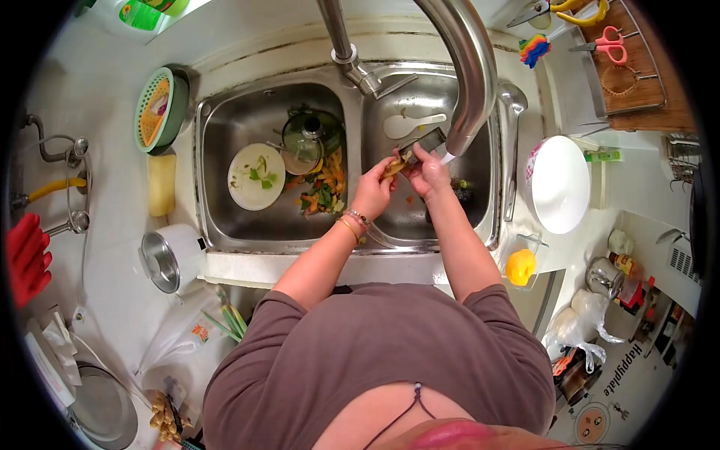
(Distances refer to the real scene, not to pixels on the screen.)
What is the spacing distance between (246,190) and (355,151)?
35.3cm

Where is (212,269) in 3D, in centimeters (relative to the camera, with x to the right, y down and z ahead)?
(-40.3, 13.9, 55.0)

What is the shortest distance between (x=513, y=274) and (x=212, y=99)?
0.871 meters

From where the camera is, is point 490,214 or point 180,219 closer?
point 490,214

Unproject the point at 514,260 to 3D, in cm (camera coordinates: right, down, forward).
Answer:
(35.4, 8.9, 41.9)

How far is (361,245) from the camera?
515 millimetres

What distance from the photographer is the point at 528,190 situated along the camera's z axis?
352 mm

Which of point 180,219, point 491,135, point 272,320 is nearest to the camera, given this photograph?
point 272,320

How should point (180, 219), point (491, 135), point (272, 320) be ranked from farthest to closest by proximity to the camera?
point (180, 219) > point (491, 135) > point (272, 320)

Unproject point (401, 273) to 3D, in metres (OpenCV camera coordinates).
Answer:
(0.101, 0.115, 0.488)

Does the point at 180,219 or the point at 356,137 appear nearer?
the point at 356,137

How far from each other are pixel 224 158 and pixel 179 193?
0.605 ft

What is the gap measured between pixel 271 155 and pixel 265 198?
0.122 meters

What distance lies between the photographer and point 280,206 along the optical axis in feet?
2.205

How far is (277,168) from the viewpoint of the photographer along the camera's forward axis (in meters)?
0.593

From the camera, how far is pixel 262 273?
55.2 cm

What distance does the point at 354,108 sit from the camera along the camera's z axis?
1.516 ft

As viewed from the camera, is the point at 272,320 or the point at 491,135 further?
the point at 491,135

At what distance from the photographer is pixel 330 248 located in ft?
1.227

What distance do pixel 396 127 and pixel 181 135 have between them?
0.617 m

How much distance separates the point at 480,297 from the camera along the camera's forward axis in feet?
1.054

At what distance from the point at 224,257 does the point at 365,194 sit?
0.416m

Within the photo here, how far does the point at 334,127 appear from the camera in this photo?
608 millimetres
